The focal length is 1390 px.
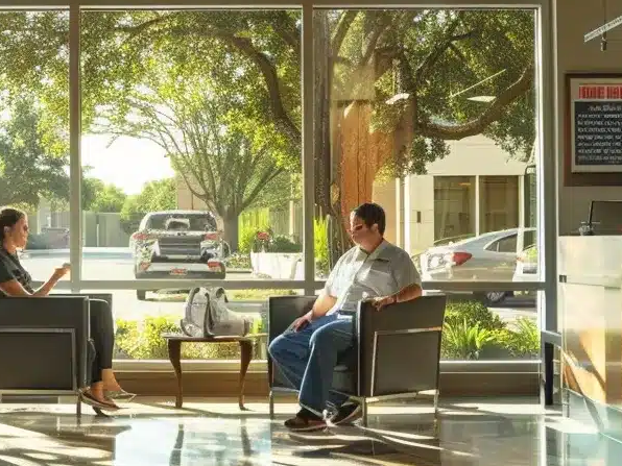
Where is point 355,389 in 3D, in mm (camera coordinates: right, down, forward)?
(221, 801, 7213)

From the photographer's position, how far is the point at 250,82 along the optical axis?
8963mm

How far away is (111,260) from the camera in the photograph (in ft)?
29.3

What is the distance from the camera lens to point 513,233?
9.19m

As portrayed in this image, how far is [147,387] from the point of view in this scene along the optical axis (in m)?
8.86

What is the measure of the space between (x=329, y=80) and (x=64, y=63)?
1.72 m

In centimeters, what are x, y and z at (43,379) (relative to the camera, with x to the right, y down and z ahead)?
(-145, 80, 743)

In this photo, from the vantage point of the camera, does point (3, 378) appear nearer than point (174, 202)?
Yes

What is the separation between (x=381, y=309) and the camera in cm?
720

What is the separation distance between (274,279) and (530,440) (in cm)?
246

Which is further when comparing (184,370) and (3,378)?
(184,370)

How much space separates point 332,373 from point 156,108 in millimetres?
2474

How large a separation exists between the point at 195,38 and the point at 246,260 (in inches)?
58.0

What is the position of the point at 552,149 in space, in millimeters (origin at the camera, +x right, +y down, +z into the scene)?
(1536, -539, 9119)

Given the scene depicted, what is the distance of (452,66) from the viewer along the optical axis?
909cm

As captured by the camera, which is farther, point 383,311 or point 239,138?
point 239,138

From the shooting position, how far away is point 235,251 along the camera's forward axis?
353 inches

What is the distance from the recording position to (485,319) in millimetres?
9201

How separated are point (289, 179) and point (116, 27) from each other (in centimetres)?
149

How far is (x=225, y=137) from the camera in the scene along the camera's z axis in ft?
29.4

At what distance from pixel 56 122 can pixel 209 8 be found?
1.23 meters
